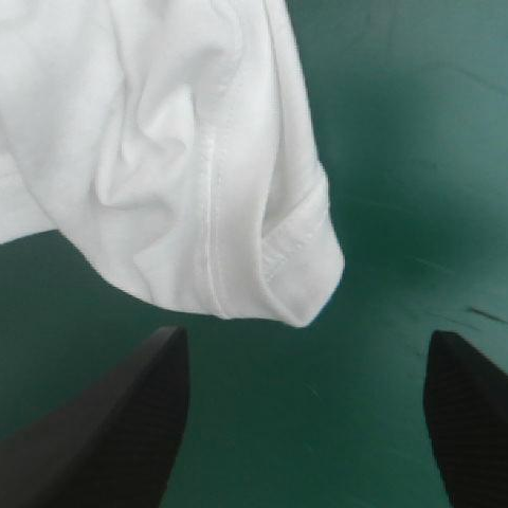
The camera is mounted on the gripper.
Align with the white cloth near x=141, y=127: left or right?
left

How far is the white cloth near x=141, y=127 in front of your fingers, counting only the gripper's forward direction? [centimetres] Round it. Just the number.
3

